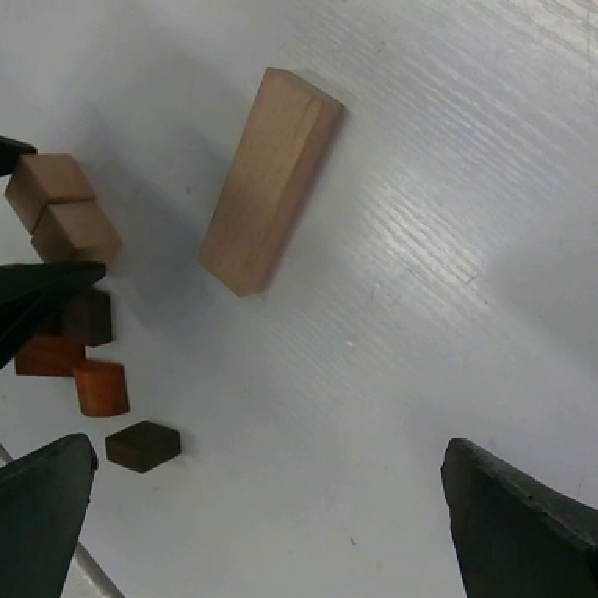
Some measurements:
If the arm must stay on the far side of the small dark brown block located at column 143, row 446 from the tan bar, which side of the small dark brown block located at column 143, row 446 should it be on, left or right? left
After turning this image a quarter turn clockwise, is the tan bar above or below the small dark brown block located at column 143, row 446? below
